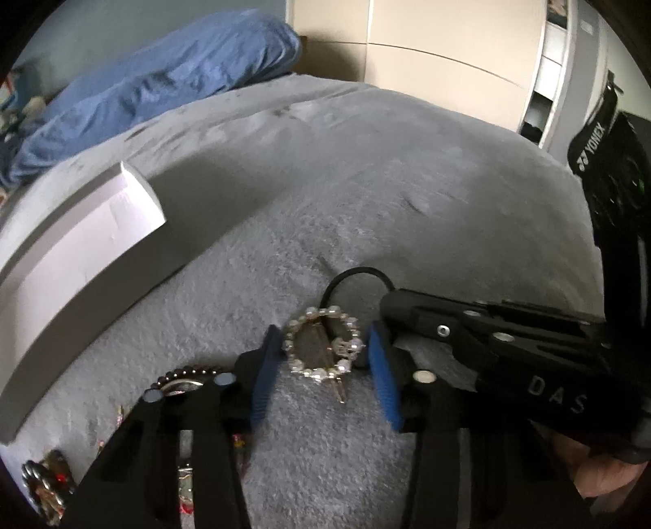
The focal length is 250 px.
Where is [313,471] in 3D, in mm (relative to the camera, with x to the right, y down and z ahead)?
(-5, 83, 79)

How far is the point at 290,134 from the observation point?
0.299 meters

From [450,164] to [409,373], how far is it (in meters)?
0.275

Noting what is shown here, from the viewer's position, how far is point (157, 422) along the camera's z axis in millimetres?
52

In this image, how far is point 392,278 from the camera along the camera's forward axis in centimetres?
14.9

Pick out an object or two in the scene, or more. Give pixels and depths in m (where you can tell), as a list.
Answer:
- shallow white tray [81,244]
- blue duvet [163,81]
- round pearl hair clip [322,346]: 0.117 m
- dark beaded bracelet [183,377]

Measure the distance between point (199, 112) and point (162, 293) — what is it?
0.523 metres

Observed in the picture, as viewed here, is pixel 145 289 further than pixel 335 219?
No

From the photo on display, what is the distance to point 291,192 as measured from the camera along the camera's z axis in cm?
20.5

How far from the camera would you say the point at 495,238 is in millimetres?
178

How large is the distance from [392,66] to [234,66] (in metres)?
0.820

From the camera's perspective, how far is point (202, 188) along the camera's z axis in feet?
0.699

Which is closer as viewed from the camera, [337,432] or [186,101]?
[337,432]

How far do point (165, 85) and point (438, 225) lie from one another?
0.950 meters

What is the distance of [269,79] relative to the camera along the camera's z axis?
2.322 ft

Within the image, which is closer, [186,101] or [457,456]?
[457,456]

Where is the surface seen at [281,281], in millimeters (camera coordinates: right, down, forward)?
(-26, 7, 145)

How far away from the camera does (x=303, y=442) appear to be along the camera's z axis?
8.7cm
